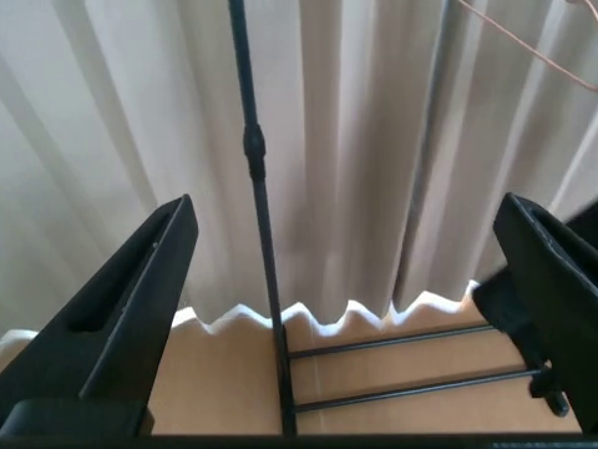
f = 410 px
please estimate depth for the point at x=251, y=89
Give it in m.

0.574 metres

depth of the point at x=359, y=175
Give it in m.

0.997 metres

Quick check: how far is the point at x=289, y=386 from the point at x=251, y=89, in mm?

889 millimetres

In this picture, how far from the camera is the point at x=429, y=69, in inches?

29.9 inches

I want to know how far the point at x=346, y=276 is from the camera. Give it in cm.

124.4 centimetres

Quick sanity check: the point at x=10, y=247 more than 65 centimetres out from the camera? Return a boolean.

True

